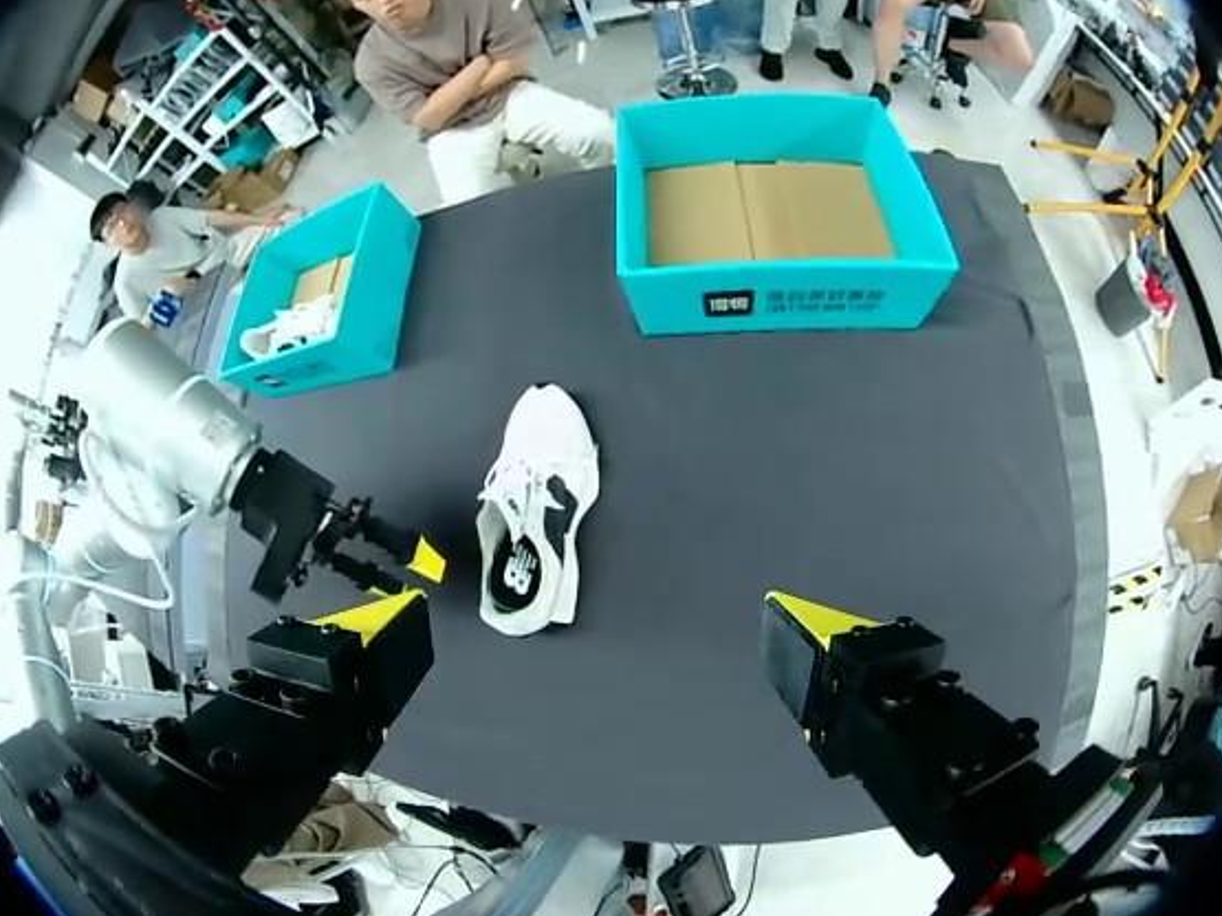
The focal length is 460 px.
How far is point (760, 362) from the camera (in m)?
0.529
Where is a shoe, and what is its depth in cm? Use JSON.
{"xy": [542, 483], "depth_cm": 48.7}
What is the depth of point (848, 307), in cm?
46.2
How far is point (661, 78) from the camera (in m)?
1.646
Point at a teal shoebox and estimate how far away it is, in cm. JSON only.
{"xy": [806, 230], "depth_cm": 54.8}
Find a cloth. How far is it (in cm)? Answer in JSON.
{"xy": [542, 120], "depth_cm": 113.7}
